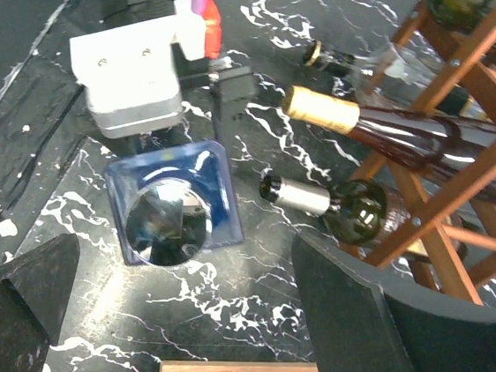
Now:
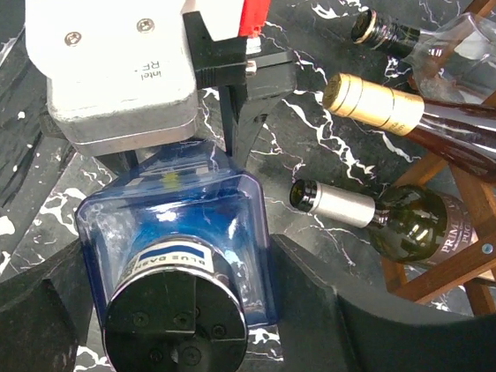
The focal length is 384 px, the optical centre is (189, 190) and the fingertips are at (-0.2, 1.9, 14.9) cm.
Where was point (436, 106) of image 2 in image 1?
[369, 110]
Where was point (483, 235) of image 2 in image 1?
[413, 212]
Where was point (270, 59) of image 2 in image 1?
[235, 71]
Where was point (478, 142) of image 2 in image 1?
[406, 139]
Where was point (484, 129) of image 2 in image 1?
[408, 127]
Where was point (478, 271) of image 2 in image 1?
[411, 241]
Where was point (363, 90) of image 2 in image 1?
[311, 97]
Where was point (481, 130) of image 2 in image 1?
[406, 128]
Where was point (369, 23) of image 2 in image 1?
[315, 49]
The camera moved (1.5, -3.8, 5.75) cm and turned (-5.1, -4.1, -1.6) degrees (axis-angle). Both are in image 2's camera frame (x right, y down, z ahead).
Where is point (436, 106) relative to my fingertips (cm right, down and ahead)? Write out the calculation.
In image 1: (369, 110)
Lens distortion: small
Without the rotation = (369, 110) rotated by (5.1, 4.1, 1.6) degrees = (411, 76)
Shift in y = 76 - 106 = -30 px
Pixels from centre = 76 - 190 = -114 px
Depth = (focal length * move down - pixels from centre * move ahead) / shift = (384 * (-3.8) - (-114) * 5.75) / (-30) = (-1459.2 - (-655.5)) / (-30) = -803.7 / (-30) = 26.8 cm
Right of the camera ≈ 17.4 cm
Down from the camera ≈ -6.0 cm
From the fingertips = (right, down, depth) - fingertips = (17.4, -6.0, 26.8) - (-0.2, 1.9, 14.9) = (17.6, -7.9, 11.9) cm
Between the fingers? no
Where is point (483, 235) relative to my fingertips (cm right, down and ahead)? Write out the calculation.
In image 1: (413, 212)
Lens distortion: small
Without the rotation = (413, 212) rotated by (5.1, 4.1, 1.6) degrees = (451, 185)
Shift in y = 185 - 235 = -50 px
Pixels from centre = 185 - 190 = -5 px
Depth = (focal length * move down - pixels from centre * move ahead) / shift = (384 * (-3.8) - (-5) * 5.75) / (-50) = (-1459.2 - (-28.75)) / (-50) = -1430.45 / (-50) = 28.6 cm
Right of the camera ≈ 22.2 cm
Down from the camera ≈ 3.4 cm
From the fingertips = (right, down, depth) - fingertips = (22.2, 3.4, 28.6) - (-0.2, 1.9, 14.9) = (22.4, 1.5, 13.7) cm
Between the fingers? no
